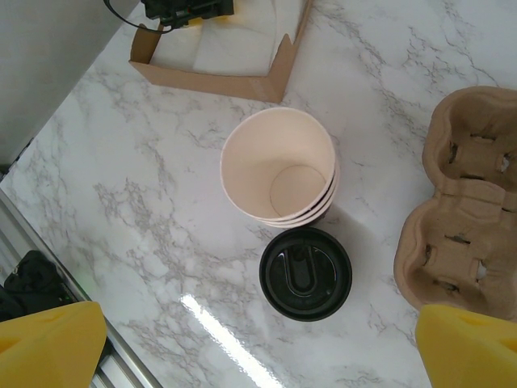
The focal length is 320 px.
the takeout coffee @ [306, 274] lateral position vs fingertips (mm; positive means right) ... 42
gripper tip distance to the pulp cup carrier @ [473, 201] (mm) ... 260
